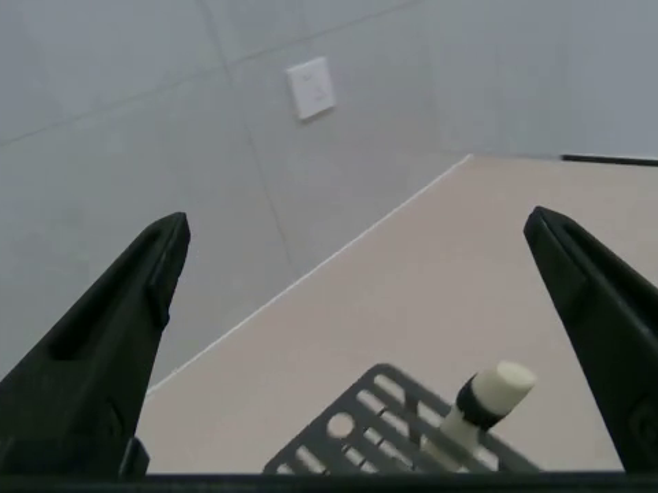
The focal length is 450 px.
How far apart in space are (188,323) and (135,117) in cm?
31.2

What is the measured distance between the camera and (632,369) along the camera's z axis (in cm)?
8.4

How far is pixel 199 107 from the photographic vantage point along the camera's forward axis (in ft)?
2.173

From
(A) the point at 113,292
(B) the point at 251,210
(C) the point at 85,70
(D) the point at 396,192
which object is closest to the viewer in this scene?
(A) the point at 113,292

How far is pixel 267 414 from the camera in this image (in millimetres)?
584

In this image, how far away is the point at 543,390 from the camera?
52.8cm

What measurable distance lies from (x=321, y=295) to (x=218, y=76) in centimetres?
39.8

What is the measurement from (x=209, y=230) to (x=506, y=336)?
46.7 centimetres

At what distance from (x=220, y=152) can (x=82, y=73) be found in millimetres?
211

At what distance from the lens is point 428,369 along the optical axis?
595mm

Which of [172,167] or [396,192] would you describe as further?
[396,192]

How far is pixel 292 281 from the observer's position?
2.781ft

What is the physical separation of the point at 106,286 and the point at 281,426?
0.517m

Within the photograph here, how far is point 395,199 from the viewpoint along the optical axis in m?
1.047

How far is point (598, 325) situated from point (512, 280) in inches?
27.03

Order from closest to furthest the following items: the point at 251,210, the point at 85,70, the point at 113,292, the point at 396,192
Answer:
the point at 113,292 → the point at 85,70 → the point at 251,210 → the point at 396,192

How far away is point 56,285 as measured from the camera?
557mm

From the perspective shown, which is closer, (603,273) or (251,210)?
(603,273)

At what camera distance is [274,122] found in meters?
0.767

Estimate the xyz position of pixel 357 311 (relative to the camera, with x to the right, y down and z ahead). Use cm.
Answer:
(4.6, 10.8, 74.0)

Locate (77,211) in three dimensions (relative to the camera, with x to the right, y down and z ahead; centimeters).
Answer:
(-31.7, -4.4, 56.2)

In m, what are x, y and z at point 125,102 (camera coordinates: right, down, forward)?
(-0.266, -0.188, 0.586)
